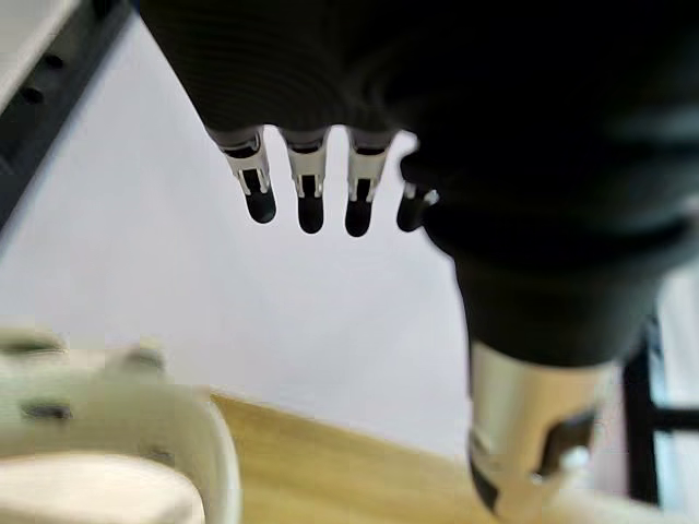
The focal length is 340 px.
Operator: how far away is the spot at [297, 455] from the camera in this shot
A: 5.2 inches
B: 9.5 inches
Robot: A
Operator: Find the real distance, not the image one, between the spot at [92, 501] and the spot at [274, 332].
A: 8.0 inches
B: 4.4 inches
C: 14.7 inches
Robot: B
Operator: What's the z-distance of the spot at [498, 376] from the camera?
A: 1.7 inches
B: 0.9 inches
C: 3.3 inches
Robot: C
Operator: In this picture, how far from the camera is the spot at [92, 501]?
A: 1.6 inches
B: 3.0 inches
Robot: B
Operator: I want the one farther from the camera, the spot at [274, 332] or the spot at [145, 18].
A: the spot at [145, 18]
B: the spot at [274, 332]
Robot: B
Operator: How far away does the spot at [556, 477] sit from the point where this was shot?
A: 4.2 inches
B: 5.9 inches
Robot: A
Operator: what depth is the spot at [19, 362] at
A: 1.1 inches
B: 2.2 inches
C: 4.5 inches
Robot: C
